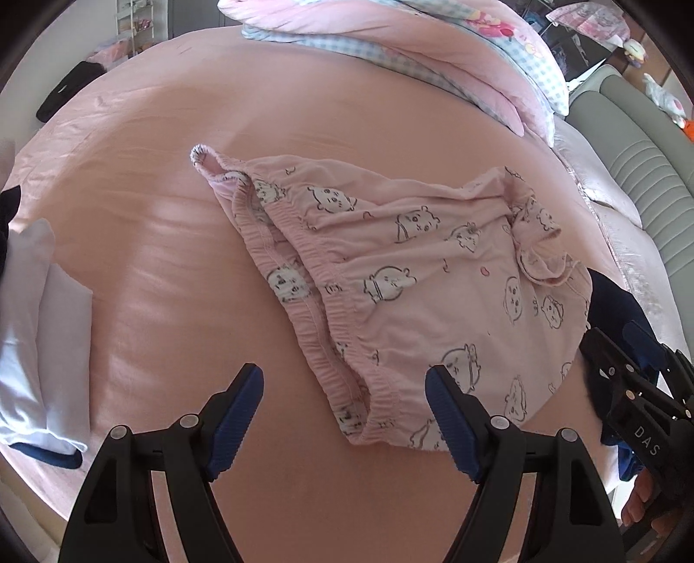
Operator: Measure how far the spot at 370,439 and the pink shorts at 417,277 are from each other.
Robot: roughly 11.3 cm
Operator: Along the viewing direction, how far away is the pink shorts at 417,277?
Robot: roughly 18.1 cm
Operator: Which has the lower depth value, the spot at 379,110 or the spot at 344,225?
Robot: the spot at 344,225
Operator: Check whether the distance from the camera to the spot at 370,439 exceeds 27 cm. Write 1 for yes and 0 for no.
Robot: 0
